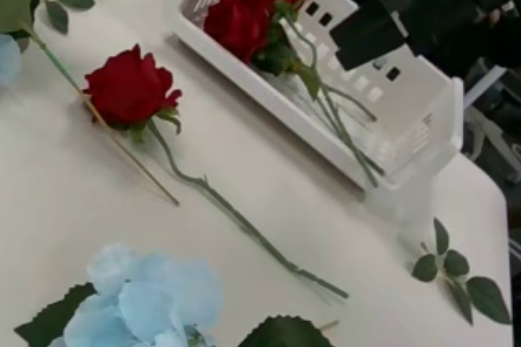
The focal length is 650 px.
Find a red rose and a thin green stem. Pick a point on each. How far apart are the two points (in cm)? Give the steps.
Red rose: pixel (129, 86), depth ≈ 56.5 cm
Thin green stem: pixel (154, 128), depth ≈ 63.2 cm
Offset in the image plane ≈ 4.2 cm
Depth offset = 63.2 - 56.5 = 6.7 cm
Straight-line distance = √(offset in the image plane² + depth offset²) = √(4.2² + 6.7²) = 7.9 cm
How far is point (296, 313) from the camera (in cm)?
54.9
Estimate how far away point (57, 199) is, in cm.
49.6
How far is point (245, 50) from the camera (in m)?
0.760
